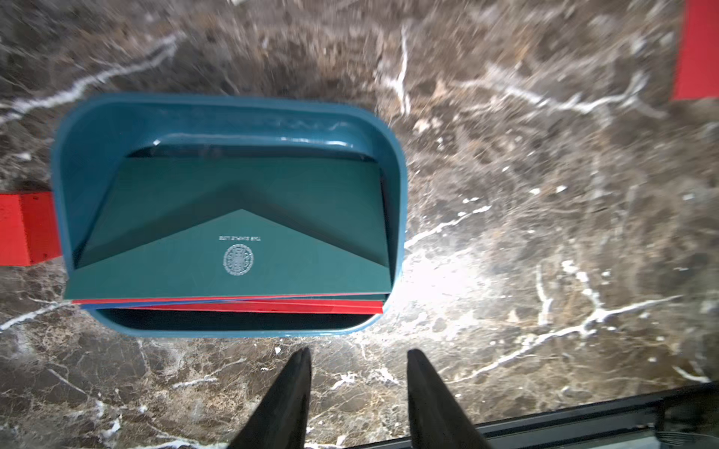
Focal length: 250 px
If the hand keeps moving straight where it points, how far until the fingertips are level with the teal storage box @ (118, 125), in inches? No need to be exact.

About 5 in.

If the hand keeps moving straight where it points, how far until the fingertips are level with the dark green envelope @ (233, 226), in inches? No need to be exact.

About 4 in.

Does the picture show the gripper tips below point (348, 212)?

Yes.

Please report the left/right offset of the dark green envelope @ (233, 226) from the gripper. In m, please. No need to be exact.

Around 0.09 m to the left.

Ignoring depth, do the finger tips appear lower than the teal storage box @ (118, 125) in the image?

Yes.

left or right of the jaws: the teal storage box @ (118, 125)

The answer is left.

